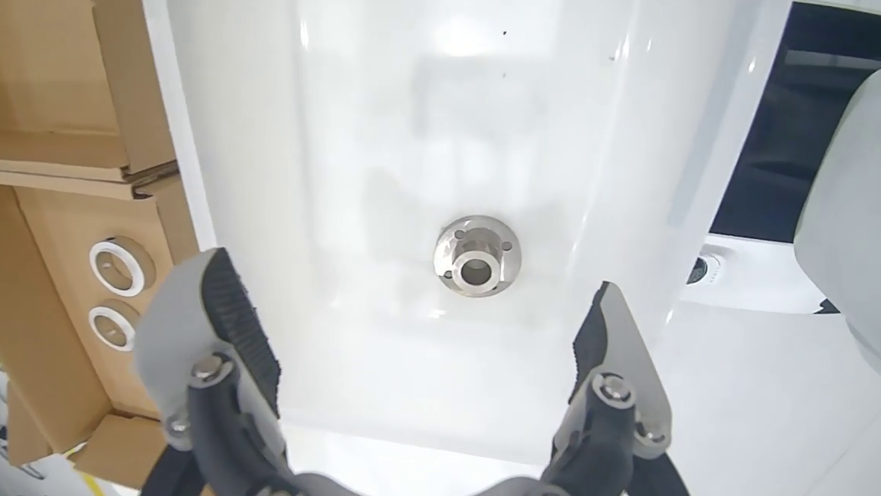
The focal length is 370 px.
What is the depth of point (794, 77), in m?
0.465
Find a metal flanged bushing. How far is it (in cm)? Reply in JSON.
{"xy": [476, 254], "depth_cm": 21.6}
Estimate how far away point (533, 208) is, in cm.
22.2
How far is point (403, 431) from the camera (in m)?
0.339
